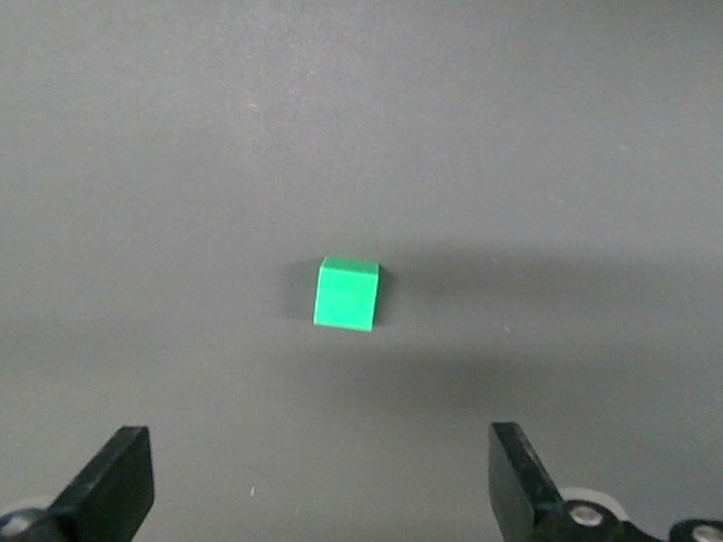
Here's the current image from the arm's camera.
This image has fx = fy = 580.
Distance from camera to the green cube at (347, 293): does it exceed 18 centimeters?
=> yes
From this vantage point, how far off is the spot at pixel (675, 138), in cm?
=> approx. 35.4 centimeters
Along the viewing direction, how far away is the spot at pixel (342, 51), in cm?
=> approx. 35.0 centimeters
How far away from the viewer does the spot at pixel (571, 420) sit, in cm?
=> approx. 39.4 centimeters
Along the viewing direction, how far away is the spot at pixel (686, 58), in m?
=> approx. 0.344 meters
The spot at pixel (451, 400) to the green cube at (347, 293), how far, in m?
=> approx. 0.113 meters
